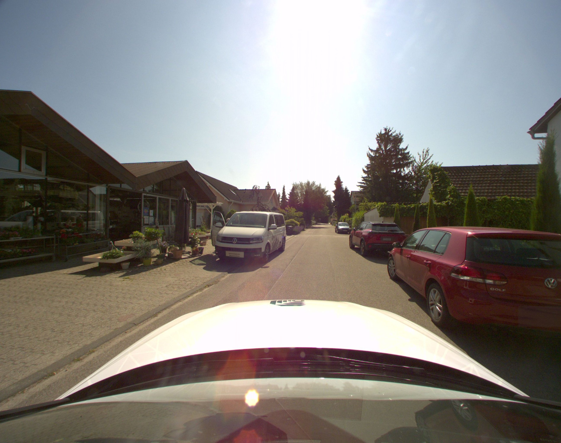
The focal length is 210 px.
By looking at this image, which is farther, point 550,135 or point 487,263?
point 550,135

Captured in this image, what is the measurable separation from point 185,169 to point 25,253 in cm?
693

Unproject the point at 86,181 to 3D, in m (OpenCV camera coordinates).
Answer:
(-7.70, -1.48, 8.16)

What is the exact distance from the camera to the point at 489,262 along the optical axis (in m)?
2.57

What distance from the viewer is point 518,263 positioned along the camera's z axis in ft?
8.15

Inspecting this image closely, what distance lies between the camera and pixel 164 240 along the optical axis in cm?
835

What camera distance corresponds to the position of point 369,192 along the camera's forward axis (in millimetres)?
40429

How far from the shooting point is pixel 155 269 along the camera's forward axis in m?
6.10

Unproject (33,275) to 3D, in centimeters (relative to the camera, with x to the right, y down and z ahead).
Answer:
(-600, 130, 501)

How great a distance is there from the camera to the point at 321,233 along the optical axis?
23921 mm

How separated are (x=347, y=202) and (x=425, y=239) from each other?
1883 inches

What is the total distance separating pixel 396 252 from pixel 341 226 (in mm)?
21618

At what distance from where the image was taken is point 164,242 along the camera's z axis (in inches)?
328

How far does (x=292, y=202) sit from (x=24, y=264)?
1600 inches

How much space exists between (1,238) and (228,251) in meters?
6.00

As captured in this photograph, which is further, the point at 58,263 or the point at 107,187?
the point at 107,187

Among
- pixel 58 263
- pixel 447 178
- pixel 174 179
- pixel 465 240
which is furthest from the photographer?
pixel 447 178

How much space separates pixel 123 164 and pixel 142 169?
204 centimetres

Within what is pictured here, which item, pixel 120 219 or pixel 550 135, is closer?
pixel 550 135

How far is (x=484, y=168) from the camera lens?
14534 millimetres

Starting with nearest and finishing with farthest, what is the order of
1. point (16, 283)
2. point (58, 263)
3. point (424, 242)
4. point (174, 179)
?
1. point (424, 242)
2. point (16, 283)
3. point (58, 263)
4. point (174, 179)

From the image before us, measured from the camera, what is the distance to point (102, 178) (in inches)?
344

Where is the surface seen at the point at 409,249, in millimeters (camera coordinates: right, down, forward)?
(2933, 686, 4935)
